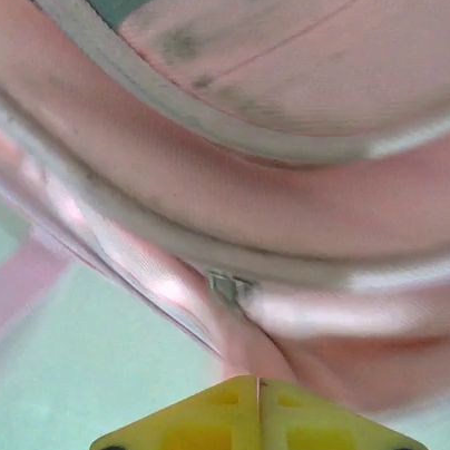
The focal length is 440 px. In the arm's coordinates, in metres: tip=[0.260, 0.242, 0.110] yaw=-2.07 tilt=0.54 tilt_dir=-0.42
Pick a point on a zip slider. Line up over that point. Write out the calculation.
Zip slider: at (231, 287)
Where the gripper would land: (267, 351)
Error right in the picture: about -0.012 m
Error up in the picture: about 0.023 m
Picture right, in the arm's axes = (cos(yaw), sin(yaw)) = (cos(-2.07), sin(-2.07)) = (-0.479, -0.878)
Picture up, in the arm's axes = (-sin(yaw), cos(yaw)) = (0.878, -0.479)
Move = error right * picture right + error up * picture up = -0.012 * (-0.479, -0.878) + 0.023 * (0.878, -0.479) = (0.026, 0.000) m
Target = tip + move = (0.260, 0.242) + (0.026, 0.000) = (0.286, 0.242) m
Length of the move = sqrt(0.026^2 + 0.000^2) = 0.026 m
Lined up to begin with (within 0.02 m)? 0.026 >= 0.02, so no
